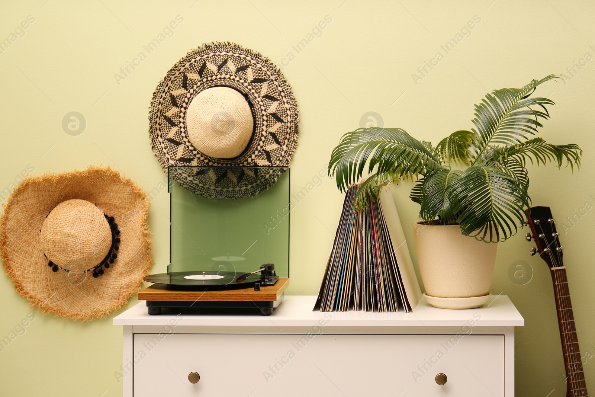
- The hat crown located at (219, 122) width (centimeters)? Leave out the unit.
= 17.7
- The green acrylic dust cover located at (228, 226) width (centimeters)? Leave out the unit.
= 33.2
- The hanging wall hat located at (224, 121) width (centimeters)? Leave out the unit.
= 42.7
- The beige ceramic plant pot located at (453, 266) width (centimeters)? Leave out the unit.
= 21.0
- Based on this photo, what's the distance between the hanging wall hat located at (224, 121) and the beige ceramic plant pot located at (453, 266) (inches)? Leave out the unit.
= 27.2
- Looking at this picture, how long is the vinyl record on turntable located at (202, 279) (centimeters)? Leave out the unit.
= 28.8
